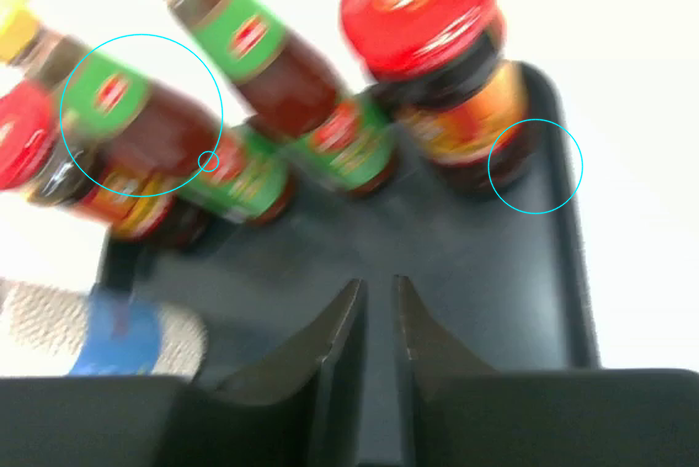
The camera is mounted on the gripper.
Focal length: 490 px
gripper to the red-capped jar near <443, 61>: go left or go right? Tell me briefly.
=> Should be right.
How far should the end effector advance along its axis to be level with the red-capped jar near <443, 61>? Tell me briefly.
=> Still 3.0 in.
